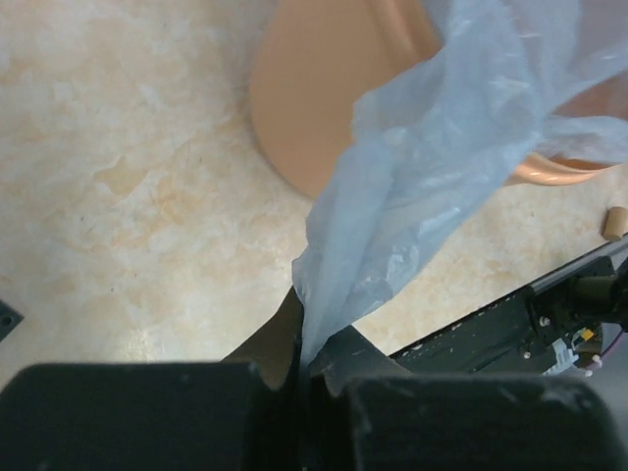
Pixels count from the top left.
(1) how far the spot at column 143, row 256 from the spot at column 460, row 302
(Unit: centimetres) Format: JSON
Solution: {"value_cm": 36.2}
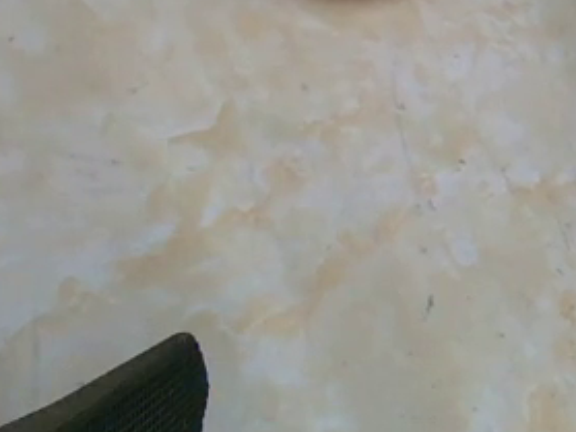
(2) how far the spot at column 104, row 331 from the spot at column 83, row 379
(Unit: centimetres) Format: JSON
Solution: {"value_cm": 1.4}
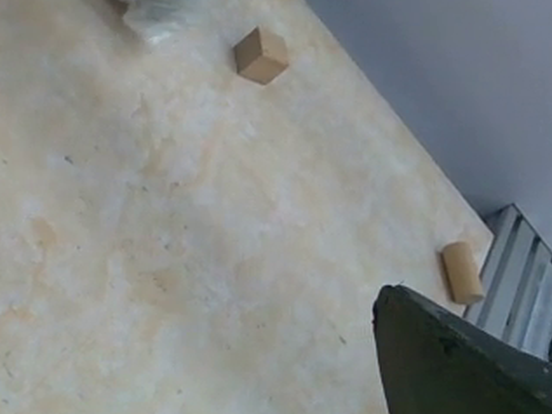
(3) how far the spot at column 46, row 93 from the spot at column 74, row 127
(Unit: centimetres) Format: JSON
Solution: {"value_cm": 2.8}
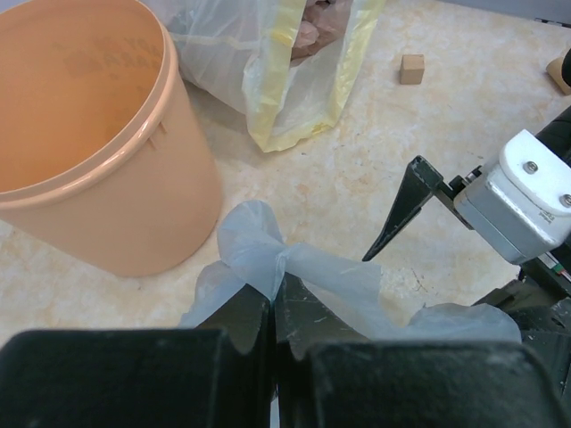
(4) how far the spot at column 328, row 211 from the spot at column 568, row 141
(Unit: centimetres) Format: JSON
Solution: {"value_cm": 30.3}
